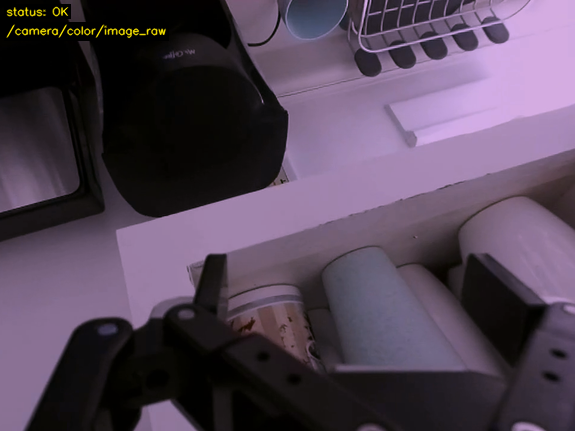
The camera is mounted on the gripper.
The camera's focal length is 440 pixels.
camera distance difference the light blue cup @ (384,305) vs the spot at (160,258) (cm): 5
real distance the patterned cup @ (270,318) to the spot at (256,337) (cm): 23
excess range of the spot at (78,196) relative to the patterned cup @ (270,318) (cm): 20
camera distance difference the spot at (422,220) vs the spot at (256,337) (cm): 24
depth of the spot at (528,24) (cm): 90
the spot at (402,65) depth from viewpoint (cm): 77
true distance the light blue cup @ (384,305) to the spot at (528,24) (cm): 84
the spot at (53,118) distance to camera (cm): 56
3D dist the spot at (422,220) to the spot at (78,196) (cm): 41
